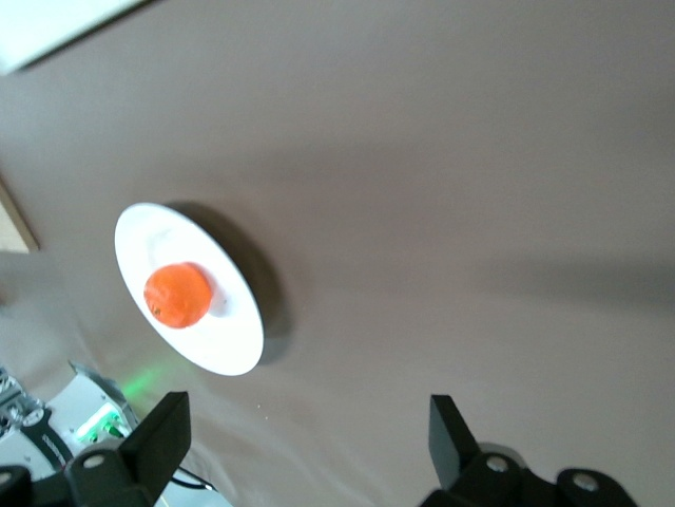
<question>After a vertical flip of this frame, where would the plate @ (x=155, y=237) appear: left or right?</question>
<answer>Left.</answer>
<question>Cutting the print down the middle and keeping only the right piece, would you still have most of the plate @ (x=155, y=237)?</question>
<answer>No.</answer>
